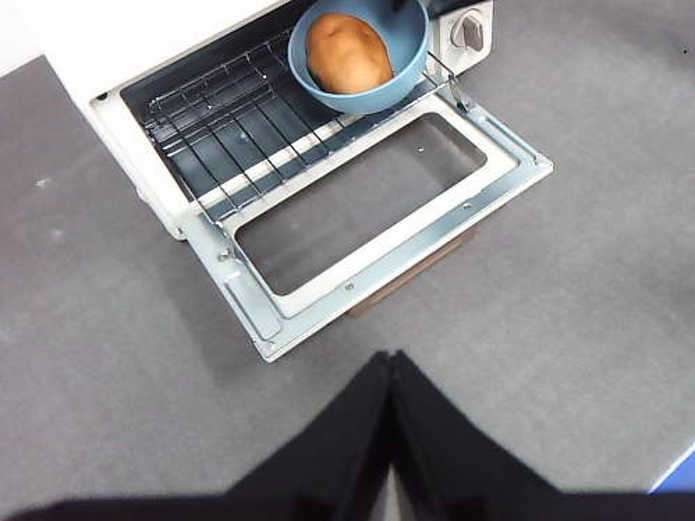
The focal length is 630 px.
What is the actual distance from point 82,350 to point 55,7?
276mm

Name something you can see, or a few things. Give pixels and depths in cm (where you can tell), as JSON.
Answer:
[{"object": "wire rack", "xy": [247, 119]}, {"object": "table", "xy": [602, 272], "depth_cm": 52.2}, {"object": "door", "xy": [372, 208], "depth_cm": 59.2}]

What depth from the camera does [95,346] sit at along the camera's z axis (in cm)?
56.2

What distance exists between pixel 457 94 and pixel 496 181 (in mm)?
98

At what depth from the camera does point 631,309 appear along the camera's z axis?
501mm

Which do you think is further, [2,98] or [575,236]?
[2,98]

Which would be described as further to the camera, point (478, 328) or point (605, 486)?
point (478, 328)

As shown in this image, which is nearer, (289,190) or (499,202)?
(499,202)

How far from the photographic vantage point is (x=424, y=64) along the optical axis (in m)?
0.547

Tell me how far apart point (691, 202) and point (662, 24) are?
23.2 cm

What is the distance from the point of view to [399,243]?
516 millimetres

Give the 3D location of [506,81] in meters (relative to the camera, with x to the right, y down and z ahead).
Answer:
(0.165, -0.187, 0.646)

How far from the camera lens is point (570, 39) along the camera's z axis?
2.172ft

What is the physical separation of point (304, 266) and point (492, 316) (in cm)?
17.2

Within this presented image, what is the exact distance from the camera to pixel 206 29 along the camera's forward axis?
17.31 inches

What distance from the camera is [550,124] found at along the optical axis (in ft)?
1.997

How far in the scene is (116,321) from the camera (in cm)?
57.2

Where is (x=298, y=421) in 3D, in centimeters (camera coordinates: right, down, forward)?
(-3.8, 12.5, 50.0)
